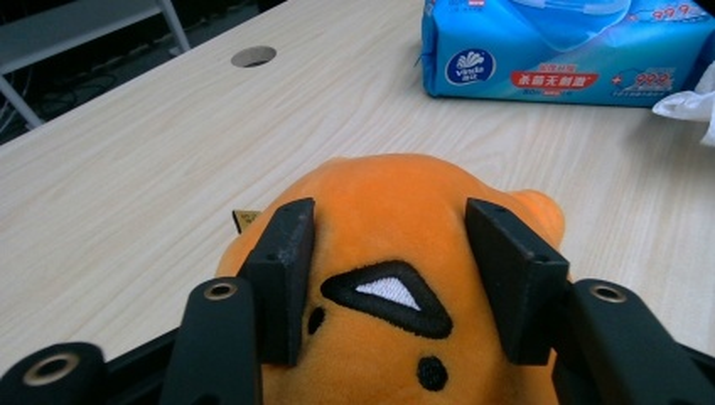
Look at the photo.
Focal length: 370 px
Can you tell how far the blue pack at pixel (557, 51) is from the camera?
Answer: 26.0 cm.
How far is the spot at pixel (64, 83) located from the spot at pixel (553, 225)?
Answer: 237.2 cm.
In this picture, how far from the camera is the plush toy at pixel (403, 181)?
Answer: 11.0 cm.
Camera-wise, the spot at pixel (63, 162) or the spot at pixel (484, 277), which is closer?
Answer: The spot at pixel (484, 277).
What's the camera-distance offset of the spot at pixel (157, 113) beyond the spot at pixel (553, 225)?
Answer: 18.2 cm.
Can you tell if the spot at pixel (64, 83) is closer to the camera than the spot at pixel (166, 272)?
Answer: No.
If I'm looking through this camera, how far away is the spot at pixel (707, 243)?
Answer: 19.9 cm.
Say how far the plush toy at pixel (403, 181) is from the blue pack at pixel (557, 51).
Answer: 22.3 cm.
